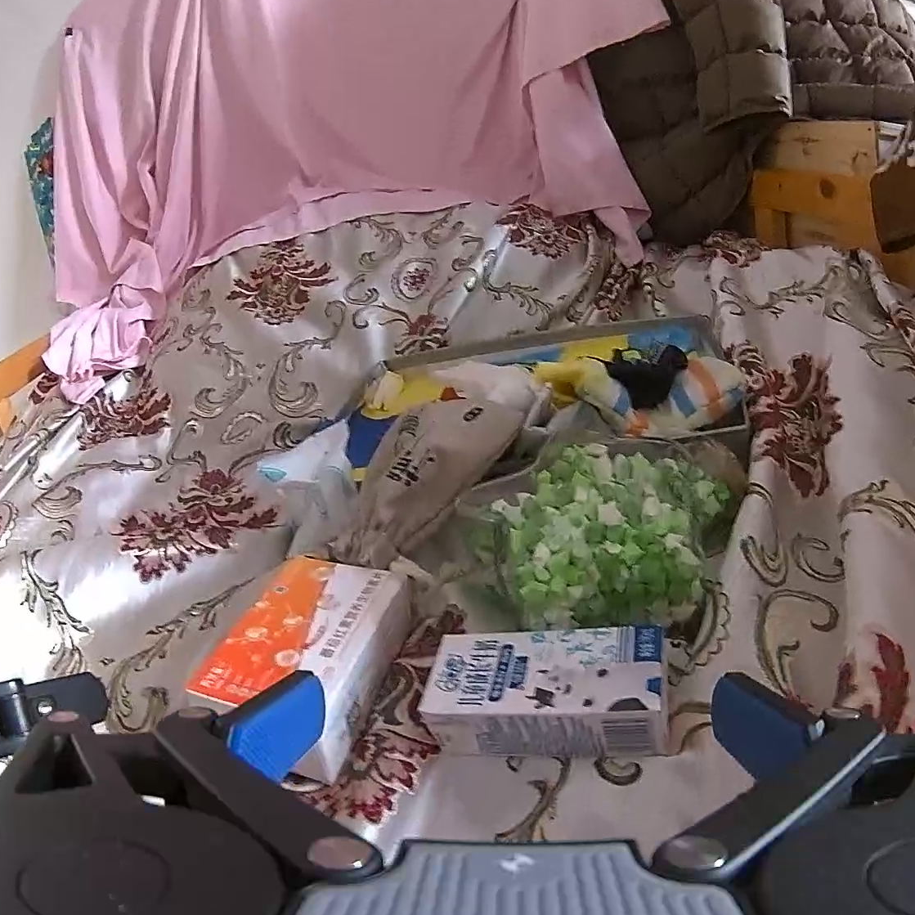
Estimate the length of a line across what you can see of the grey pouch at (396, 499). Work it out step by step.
Real size ≈ 13.9 cm
Endpoints: (344, 562), (480, 400)
Size in the image = √((480 − 344)² + (562 − 400)²) = 212 px
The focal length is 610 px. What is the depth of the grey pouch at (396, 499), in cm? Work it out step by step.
Depth = focal length × real size ÷ size in the image = 610 × 13.9 ÷ 212 = 40.0 cm
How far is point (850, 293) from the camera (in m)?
0.44
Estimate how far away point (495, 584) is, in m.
0.36
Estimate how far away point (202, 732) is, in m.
0.08
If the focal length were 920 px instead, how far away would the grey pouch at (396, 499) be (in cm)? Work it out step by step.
Depth = focal length × real size ÷ size in the image = 920 × 13.9 ÷ 212 = 60.3 cm
